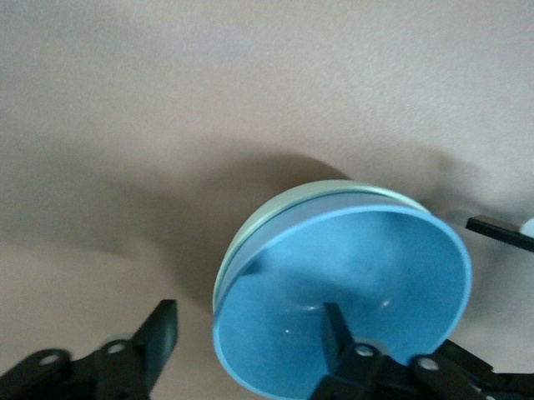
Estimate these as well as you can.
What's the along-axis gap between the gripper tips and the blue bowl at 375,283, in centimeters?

5.2 centimeters

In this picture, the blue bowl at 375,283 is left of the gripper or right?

right

